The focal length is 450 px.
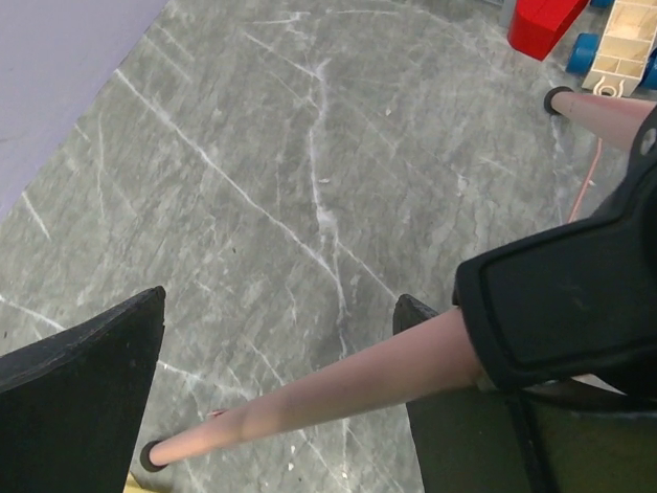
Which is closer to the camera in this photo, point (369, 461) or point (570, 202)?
point (369, 461)

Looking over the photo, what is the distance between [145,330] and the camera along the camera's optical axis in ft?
0.418

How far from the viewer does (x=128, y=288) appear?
353 millimetres

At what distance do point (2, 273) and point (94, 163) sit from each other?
126 mm

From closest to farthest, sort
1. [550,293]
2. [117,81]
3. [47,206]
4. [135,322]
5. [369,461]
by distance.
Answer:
[550,293] < [135,322] < [369,461] < [47,206] < [117,81]

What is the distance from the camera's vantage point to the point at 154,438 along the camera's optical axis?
0.311 m

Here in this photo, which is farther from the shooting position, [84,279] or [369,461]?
[84,279]

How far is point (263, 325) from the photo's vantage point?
1.072 feet

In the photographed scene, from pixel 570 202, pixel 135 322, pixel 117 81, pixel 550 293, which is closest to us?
pixel 550 293

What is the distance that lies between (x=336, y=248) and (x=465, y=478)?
25.4 centimetres

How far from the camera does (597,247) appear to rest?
6.9 centimetres

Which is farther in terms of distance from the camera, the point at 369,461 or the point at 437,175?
the point at 437,175

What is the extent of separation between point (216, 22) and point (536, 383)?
45.9 cm

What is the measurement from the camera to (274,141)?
37.8 cm

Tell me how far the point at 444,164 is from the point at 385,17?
0.513ft

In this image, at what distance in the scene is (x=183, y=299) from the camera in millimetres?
342

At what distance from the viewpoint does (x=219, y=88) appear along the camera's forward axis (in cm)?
40.6

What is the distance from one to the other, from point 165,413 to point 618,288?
316 mm

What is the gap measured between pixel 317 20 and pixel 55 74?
24.3 centimetres

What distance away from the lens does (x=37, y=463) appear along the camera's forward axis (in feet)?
0.240

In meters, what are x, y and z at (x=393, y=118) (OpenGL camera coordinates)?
(0.052, 0.102, -0.367)

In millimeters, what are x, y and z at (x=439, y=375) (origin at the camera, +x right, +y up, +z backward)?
(20, -24, -84)

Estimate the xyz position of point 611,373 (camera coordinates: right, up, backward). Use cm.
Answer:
(4.0, -1.8, -6.7)
